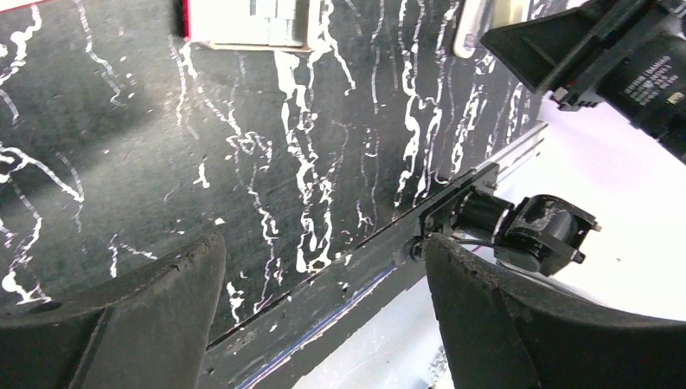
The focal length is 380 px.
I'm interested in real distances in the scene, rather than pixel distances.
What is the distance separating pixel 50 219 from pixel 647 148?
744 millimetres

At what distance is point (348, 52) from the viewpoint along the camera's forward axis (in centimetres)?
26.9

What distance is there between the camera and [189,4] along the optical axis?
0.561 feet

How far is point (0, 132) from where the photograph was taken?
0.472 ft

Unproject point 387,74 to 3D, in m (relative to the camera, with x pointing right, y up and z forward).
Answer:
(0.037, 0.100, 0.312)

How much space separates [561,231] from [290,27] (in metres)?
0.371

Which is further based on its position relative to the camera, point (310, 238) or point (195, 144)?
point (310, 238)

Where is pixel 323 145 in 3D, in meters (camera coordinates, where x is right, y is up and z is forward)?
(-0.015, 0.037, 0.286)

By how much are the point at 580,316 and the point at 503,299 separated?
0.019m

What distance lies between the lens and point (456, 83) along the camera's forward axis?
0.402 metres

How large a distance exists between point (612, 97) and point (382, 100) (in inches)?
6.63

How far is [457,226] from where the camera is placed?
51.5 cm

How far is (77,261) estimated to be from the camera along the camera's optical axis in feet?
0.602

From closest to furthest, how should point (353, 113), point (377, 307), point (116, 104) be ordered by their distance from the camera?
point (116, 104) < point (353, 113) < point (377, 307)

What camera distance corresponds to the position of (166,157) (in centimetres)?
19.8

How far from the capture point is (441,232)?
0.485 meters

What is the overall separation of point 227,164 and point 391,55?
0.540 ft

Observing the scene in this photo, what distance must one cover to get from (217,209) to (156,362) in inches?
6.03

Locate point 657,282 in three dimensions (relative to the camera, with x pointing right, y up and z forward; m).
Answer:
(0.538, -0.149, 0.651)

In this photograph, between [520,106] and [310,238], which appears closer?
[310,238]

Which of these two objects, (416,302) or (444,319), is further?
(416,302)

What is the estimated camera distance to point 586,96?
28.6cm

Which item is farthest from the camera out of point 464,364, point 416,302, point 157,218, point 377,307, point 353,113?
point 416,302
